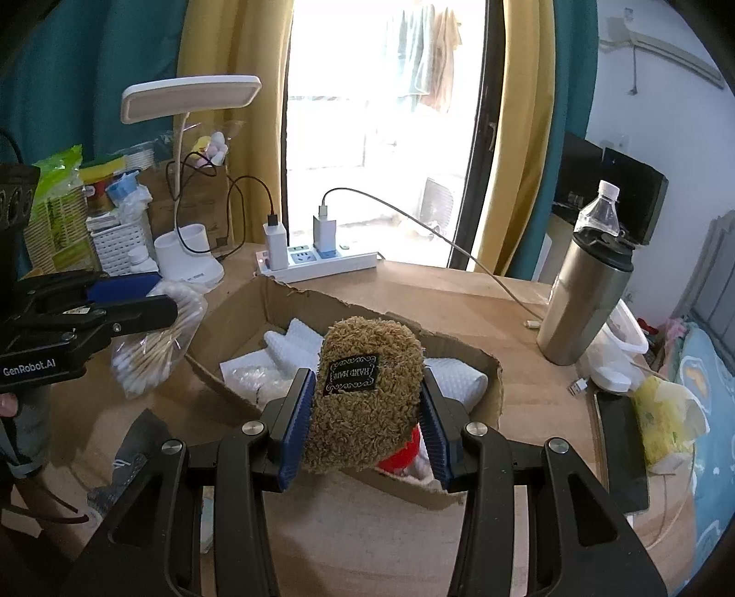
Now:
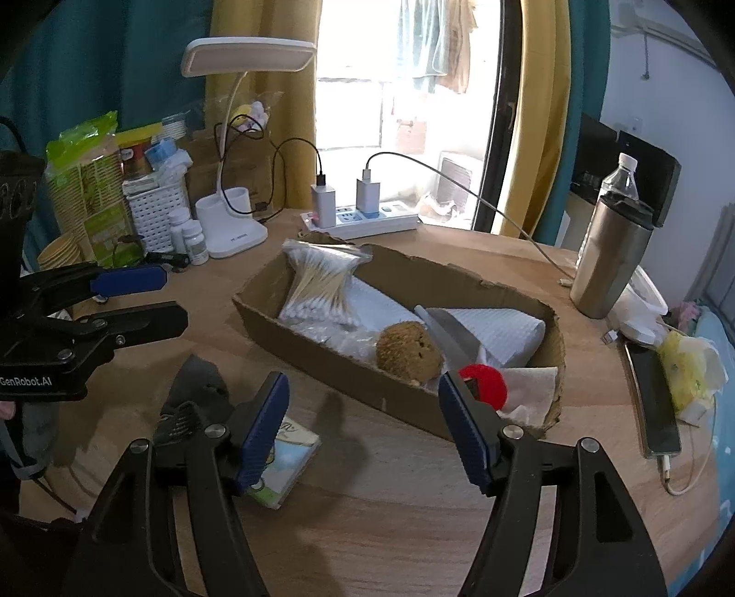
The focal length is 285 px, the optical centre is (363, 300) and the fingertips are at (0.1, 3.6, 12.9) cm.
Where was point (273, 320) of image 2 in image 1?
[212, 375]
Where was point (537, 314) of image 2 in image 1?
[480, 366]
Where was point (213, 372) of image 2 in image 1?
[161, 427]
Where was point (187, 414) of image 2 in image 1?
[140, 463]
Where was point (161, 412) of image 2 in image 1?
[116, 459]
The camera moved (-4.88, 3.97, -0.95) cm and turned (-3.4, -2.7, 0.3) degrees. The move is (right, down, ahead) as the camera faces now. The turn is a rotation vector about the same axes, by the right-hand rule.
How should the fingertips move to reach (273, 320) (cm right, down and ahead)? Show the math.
Same point in image 1: (212, 375)
Lens distortion: too large to triangulate
Depth ≈ 19.6 cm
Right of the camera ≈ -6.4 cm
Down from the camera ≈ 1.4 cm
From the fingertips = (right, down, depth) - fingertips = (-6.4, 1.4, 19.6) - (0.1, 3.6, 12.9) = (-6.5, -2.2, 6.7) cm
Would the fingertips close on that exact spot? no
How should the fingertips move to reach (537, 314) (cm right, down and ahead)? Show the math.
Same point in image 1: (480, 366)
Lens distortion: too large to triangulate
Depth ≈ 22.2 cm
Right of the camera ≈ 15.8 cm
Down from the camera ≈ 1.3 cm
From the fingertips = (right, down, depth) - fingertips = (15.8, 1.3, 22.2) - (0.1, 3.6, 12.9) = (15.7, -2.3, 9.3) cm
Would the fingertips close on that exact spot? no
